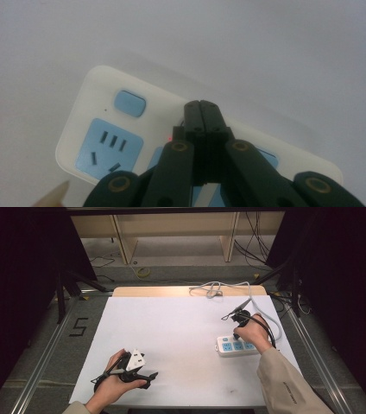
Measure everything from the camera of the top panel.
The breadth of the blue switch button at (130, 103) is about 1.2 centimeters.
At full length, the blue switch button at (130, 103) measures close to 1.9 centimeters.
The distance from the camera to the blue switch button at (130, 103) is 11.1 centimeters.
